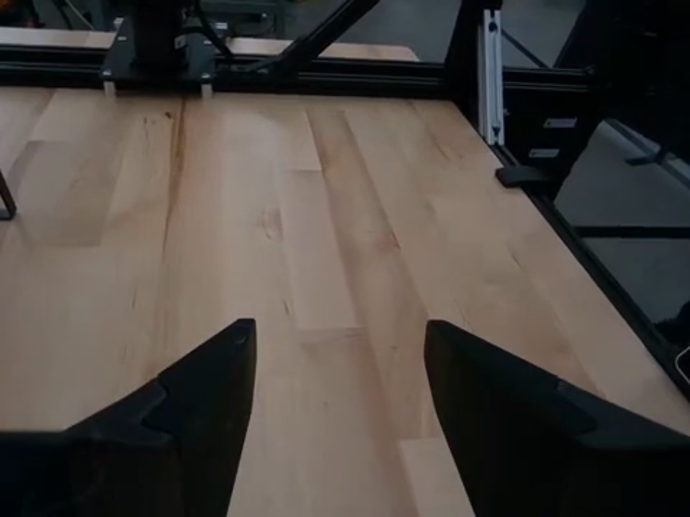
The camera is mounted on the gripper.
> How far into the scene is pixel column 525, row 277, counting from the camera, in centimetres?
about 37.5 centimetres
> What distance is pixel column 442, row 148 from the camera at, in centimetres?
about 50.9 centimetres
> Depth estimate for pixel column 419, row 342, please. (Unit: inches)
about 12.2 inches
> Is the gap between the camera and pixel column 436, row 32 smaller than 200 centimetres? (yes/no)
no
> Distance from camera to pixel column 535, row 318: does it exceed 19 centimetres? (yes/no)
yes
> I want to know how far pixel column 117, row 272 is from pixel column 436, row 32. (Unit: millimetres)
about 3370 millimetres
